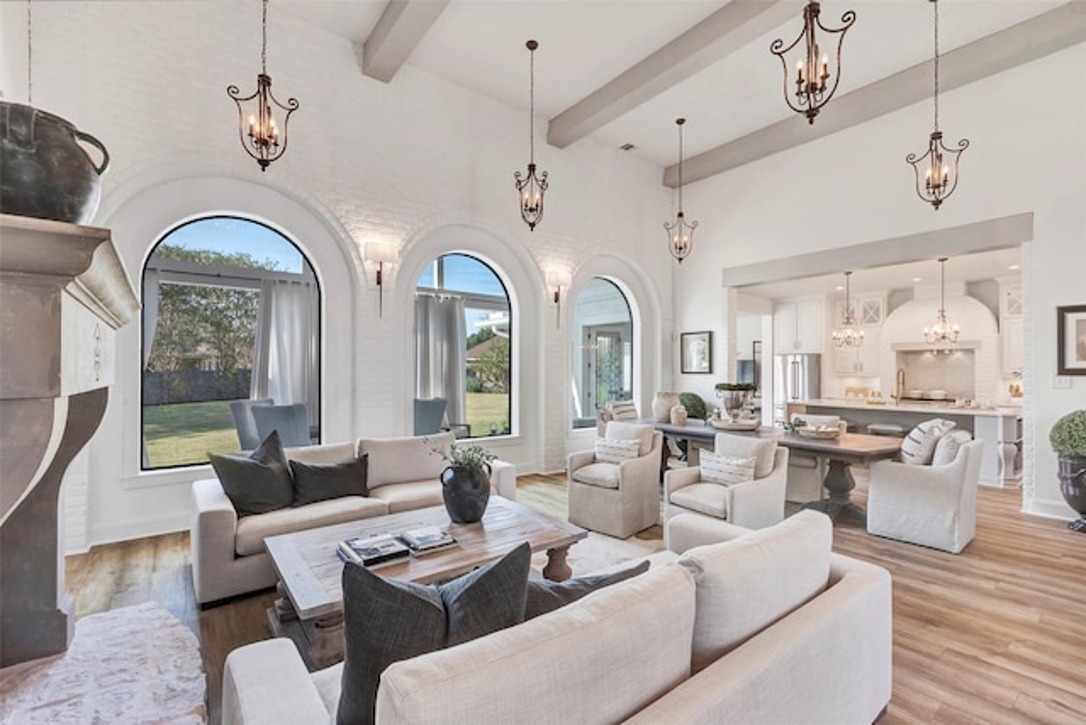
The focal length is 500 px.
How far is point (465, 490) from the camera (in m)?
2.883
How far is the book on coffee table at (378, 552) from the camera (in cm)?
241.0
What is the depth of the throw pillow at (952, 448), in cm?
379.3
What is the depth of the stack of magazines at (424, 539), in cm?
253.7
